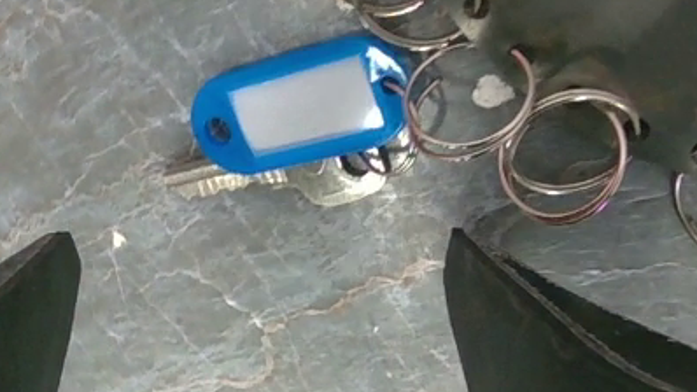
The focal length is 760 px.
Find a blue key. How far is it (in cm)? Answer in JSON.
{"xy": [298, 109], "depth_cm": 14.9}
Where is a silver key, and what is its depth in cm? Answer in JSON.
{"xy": [195, 179], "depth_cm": 17.2}
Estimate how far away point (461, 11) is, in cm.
13.4
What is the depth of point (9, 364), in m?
0.110
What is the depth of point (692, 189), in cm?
13.1
